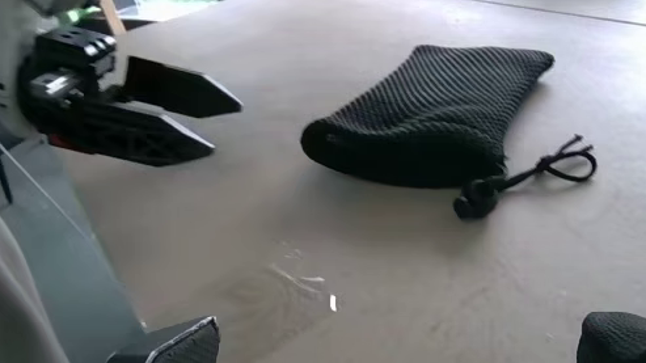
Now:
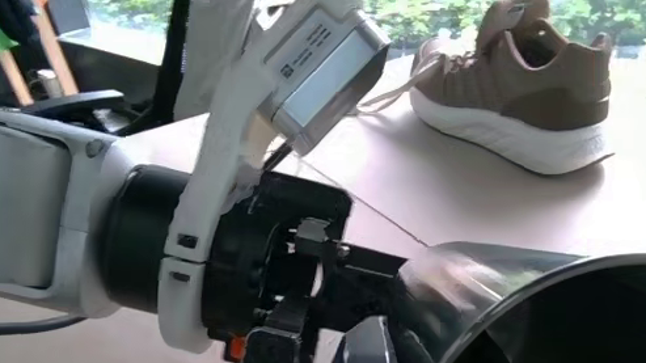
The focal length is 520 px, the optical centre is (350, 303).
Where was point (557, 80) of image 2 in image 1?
out of view
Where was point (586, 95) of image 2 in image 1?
out of view
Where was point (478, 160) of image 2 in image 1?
out of view
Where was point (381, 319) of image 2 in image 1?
on the gripper
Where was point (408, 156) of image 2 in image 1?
out of view
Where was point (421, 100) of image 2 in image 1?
out of view
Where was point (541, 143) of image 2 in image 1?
out of view
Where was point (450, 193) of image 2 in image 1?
out of view
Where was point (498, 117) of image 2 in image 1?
out of view
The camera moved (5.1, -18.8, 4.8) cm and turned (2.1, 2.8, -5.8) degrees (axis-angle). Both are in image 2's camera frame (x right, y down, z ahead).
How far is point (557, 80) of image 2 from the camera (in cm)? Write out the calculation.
In image 1: out of view, so can't triangulate
Depth by eye ≈ 41.0 cm
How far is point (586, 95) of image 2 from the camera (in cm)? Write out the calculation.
In image 1: out of view, so can't triangulate
Depth by eye ≈ 40.6 cm
